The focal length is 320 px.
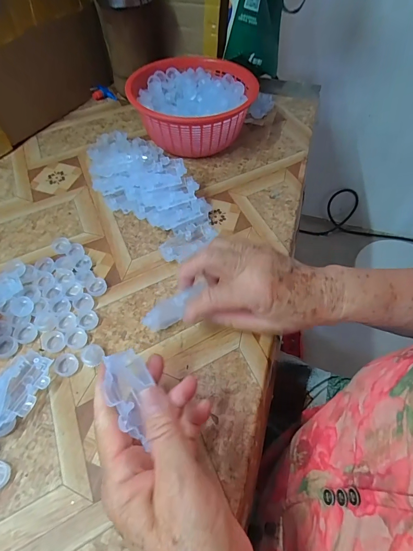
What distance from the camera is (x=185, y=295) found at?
29.8cm

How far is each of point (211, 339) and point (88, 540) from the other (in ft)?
0.583

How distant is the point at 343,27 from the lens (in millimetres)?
868

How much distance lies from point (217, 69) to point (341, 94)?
87.2cm

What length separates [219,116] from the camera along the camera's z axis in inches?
16.76

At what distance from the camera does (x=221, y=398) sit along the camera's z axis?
0.946 ft

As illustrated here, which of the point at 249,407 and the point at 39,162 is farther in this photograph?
the point at 39,162

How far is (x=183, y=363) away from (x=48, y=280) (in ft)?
0.589

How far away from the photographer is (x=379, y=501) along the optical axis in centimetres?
20.8

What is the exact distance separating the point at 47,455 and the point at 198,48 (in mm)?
707

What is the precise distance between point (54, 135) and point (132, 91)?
167 mm

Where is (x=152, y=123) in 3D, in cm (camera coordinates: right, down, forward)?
(-7.7, -21.4, 45.5)

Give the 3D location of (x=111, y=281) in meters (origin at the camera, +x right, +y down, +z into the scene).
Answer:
(-0.106, 0.007, 0.362)

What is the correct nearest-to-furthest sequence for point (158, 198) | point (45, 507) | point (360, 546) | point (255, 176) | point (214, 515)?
1. point (214, 515)
2. point (360, 546)
3. point (45, 507)
4. point (158, 198)
5. point (255, 176)

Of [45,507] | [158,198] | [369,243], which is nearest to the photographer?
[45,507]

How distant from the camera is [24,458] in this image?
26.0cm

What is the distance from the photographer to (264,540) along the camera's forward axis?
31.3 cm

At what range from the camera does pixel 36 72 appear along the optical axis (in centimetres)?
51.0

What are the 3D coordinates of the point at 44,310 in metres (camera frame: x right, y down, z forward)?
(-0.168, 0.036, 0.335)

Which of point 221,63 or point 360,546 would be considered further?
point 221,63

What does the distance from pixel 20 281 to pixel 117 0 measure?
1.465ft

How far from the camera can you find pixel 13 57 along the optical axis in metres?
0.475

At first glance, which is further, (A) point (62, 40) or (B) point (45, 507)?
(A) point (62, 40)
